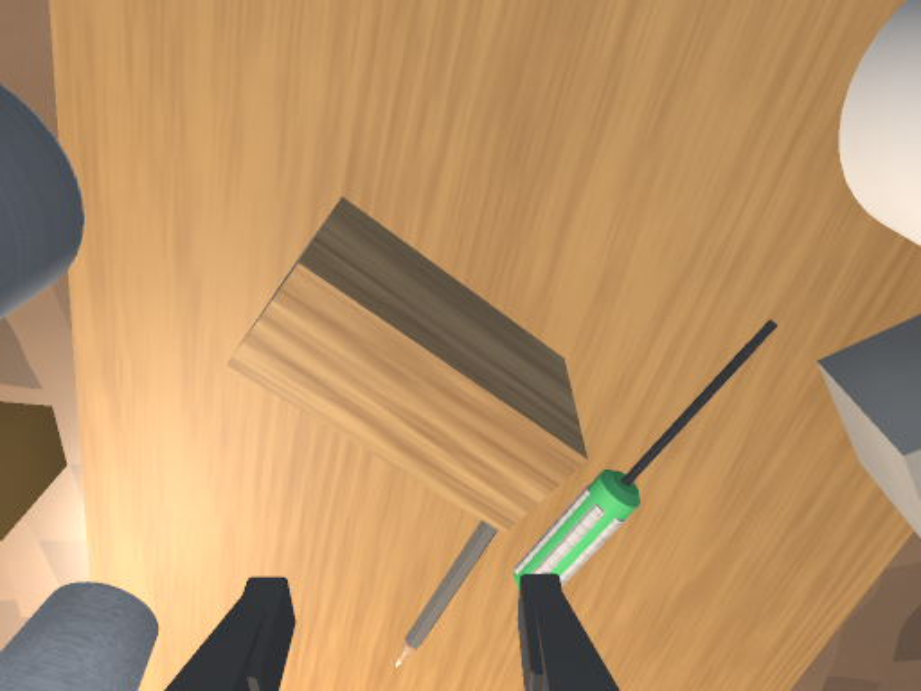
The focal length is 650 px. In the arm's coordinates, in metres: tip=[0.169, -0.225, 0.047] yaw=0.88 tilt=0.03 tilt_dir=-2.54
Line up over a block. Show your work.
Block: at (416, 371)
Where the gripper would land: (428, 406)
Offset right in the image ≈ -0.003 m
Offset up in the image ≈ 0.011 m
Image right, in the arm's axes = (cos(yaw), sin(yaw)) = (cos(0.88), sin(0.88)) = (0.637, 0.771)
Image up, in the arm's axes = (-sin(yaw), cos(yaw)) = (-0.771, 0.637)
Move = offset right × image right + offset up × image up = -0.003 × (0.637, 0.771) + 0.011 × (-0.771, 0.637) = (-0.010, 0.005) m
New position = tip + move = (0.169, -0.225) + (-0.010, 0.005) = (0.159, -0.220) m
Length of the move = √((-0.010)² + 0.005²) = 0.011 m
Lined up already (within 0.02 m)? 0.011 < 0.02, so yes
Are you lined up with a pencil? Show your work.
Pencil: at (448, 587)
Where the gripper would land: (428, 406)
Offset right in the image ≈ 0.002 m
Offset up in the image ≈ -0.123 m
Image right, in the arm's axes = (cos(yaw), sin(yaw)) = (cos(0.88), sin(0.88)) = (0.637, 0.771)
Image up, in the arm's axes = (-sin(yaw), cos(yaw)) = (-0.771, 0.637)
Move = offset right × image right + offset up × image up = 0.002 × (0.637, 0.771) + (-0.123) × (-0.771, 0.637) = (0.096, -0.077) m
New position = tip + move = (0.169, -0.225) + (0.096, -0.077) = (0.265, -0.302) m
Length of the move = √(0.096² + (-0.077)²) = 0.123 m
Lined up (within 0.02 m)? 0.123 ≥ 0.02, so no
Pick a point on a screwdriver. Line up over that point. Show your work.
Screwdriver: at (612, 493)
Where the gripper would land: (428, 406)
Offset right in the image ≈ 0.062 m
Offset up in the image ≈ -0.064 m
Image right, in the arm's axes = (cos(yaw), sin(yaw)) = (cos(0.88), sin(0.88)) = (0.637, 0.771)
Image up, in the arm's axes = (-sin(yaw), cos(yaw)) = (-0.771, 0.637)
Move = offset right × image right + offset up × image up = 0.062 × (0.637, 0.771) + (-0.064) × (-0.771, 0.637) = (0.089, 0.007) m
New position = tip + move = (0.169, -0.225) + (0.089, 0.007) = (0.258, -0.218) m
Length of the move = √(0.089² + 0.007²) = 0.089 m
Lined up already (within 0.02 m)? 0.089 ≥ 0.02, so no
